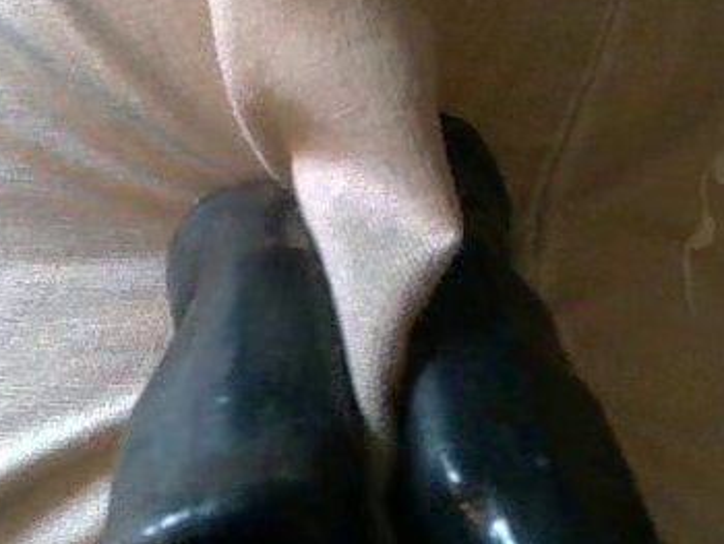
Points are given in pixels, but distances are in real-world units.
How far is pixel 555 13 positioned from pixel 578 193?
0.024 m

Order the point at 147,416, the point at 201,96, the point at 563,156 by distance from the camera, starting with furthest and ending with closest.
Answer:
the point at 563,156 > the point at 201,96 > the point at 147,416

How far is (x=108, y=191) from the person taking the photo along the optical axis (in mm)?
95

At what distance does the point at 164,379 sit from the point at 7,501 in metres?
0.043

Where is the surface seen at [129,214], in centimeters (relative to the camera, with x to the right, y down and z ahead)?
(-2.7, -0.7, 9.6)

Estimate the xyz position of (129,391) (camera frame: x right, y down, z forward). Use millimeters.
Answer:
(-27, 14, 96)

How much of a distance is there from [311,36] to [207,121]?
0.87 inches

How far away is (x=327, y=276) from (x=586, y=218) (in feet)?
0.194

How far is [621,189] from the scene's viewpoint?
0.115 metres

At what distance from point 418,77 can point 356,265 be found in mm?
16

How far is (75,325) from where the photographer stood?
0.322ft

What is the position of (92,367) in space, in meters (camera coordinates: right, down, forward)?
(-0.031, 0.011, 0.097)

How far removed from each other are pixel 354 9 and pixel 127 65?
0.105 feet

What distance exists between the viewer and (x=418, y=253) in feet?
0.200

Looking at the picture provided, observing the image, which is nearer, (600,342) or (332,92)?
(332,92)

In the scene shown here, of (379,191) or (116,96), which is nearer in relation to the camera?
(379,191)

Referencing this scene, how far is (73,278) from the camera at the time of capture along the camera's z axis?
0.325ft

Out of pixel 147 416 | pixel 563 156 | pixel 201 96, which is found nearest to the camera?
pixel 147 416

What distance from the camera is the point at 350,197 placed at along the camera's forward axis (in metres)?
0.064

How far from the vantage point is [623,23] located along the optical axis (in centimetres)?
10.4

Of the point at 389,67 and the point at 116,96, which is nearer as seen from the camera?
the point at 389,67

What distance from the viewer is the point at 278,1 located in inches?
2.66

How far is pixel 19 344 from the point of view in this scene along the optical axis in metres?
0.097
